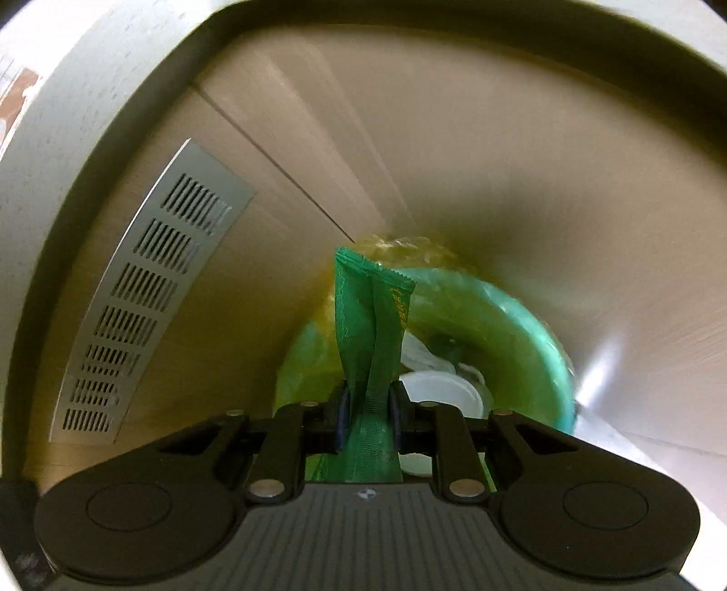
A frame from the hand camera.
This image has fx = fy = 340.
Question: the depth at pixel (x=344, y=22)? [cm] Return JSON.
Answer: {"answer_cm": 12.0}

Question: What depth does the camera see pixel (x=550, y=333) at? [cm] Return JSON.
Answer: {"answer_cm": 27.6}

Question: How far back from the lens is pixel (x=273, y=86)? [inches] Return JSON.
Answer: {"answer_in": 7.8}

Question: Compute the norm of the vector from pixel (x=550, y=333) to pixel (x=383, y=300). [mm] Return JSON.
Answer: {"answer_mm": 212}

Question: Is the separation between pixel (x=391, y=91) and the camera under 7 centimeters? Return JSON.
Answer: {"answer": false}

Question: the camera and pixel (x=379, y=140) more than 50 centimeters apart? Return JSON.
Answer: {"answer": false}

